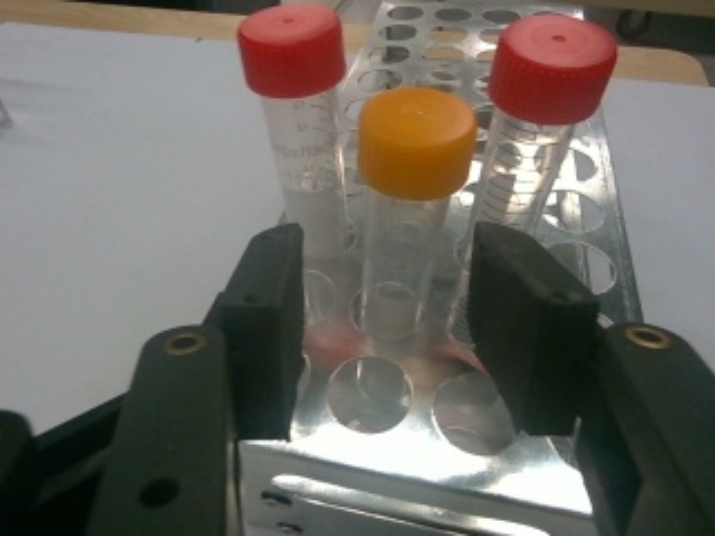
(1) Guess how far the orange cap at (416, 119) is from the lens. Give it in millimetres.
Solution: 83 mm
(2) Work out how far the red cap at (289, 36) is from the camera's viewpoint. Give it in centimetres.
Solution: 9.1 cm
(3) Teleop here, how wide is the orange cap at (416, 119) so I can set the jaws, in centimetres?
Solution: 1.9 cm
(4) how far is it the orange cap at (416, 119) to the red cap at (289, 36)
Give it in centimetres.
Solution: 3.0 cm
